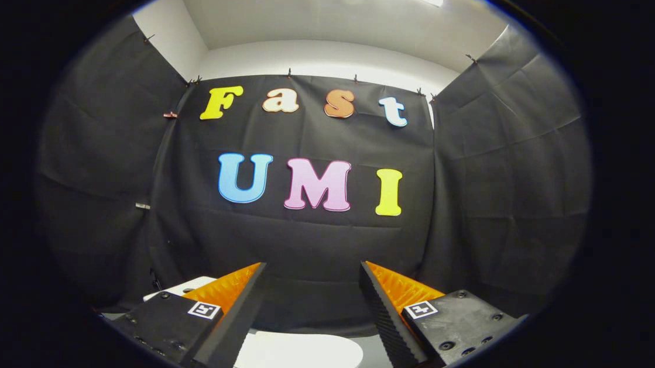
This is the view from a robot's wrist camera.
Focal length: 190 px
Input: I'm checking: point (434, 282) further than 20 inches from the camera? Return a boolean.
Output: True
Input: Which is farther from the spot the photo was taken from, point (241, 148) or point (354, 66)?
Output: In this photo, of point (241, 148) and point (354, 66), the more distant one is point (354, 66).
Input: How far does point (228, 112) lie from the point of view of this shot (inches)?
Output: As far as I can tell, point (228, 112) is 43.2 inches from the camera.
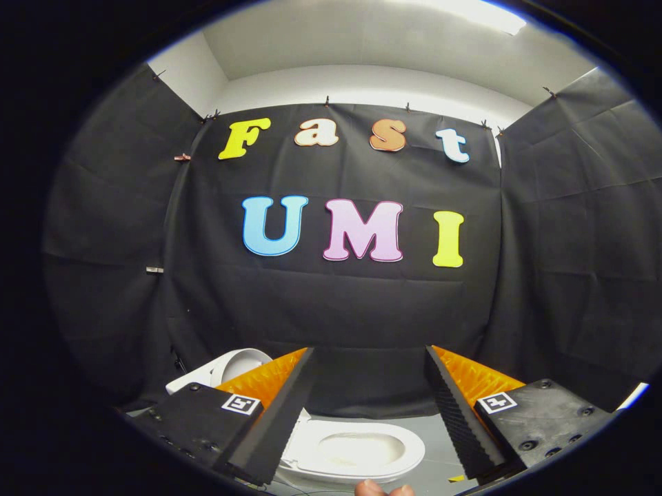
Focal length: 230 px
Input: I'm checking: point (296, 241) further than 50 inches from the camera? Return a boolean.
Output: False
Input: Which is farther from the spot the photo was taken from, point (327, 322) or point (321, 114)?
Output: In this photo, of point (327, 322) and point (321, 114), the more distant one is point (321, 114).
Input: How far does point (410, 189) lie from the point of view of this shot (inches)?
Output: As far as I can tell, point (410, 189) is 39.5 inches from the camera.
